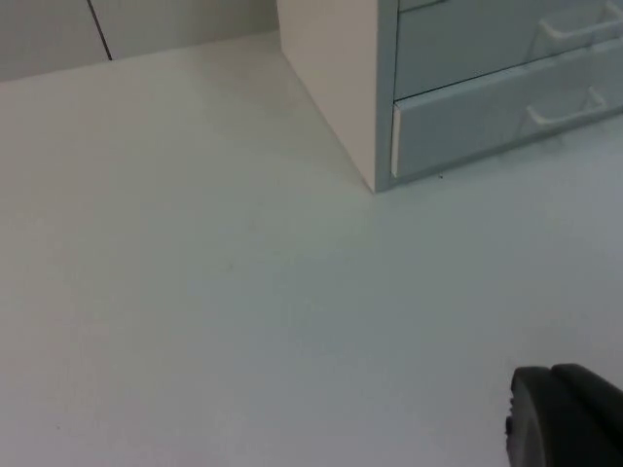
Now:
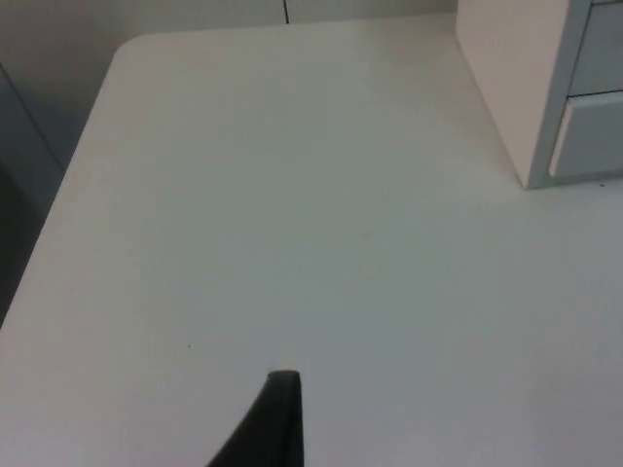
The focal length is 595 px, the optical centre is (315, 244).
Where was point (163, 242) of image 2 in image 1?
[6, 317]
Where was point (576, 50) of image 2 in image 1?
[393, 56]
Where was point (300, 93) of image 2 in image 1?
[136, 130]
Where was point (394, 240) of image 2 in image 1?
[260, 266]
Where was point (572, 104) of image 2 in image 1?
[400, 107]
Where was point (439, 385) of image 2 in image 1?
[328, 404]
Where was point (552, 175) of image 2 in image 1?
[395, 176]
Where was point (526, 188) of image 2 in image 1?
[374, 193]
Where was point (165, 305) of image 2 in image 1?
[20, 387]
